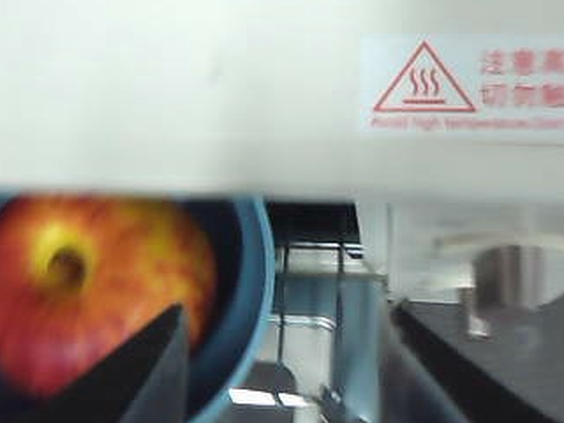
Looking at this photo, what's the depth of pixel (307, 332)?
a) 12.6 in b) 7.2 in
a)
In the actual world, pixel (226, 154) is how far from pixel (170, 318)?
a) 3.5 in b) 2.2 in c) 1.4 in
b)
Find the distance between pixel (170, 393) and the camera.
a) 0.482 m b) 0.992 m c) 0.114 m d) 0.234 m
c)
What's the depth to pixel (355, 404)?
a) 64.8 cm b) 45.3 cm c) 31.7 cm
c)
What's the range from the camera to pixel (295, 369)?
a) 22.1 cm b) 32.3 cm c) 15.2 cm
b)
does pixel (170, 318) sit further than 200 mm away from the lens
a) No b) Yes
a)
